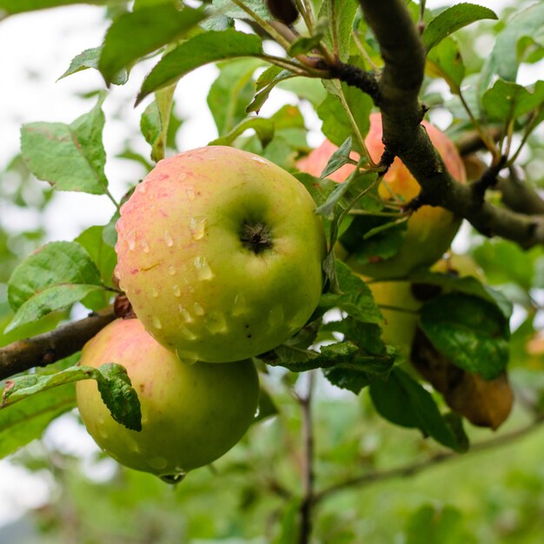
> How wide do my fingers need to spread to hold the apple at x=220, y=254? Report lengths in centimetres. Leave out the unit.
7.5
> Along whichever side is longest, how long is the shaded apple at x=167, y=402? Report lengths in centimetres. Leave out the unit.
7.1
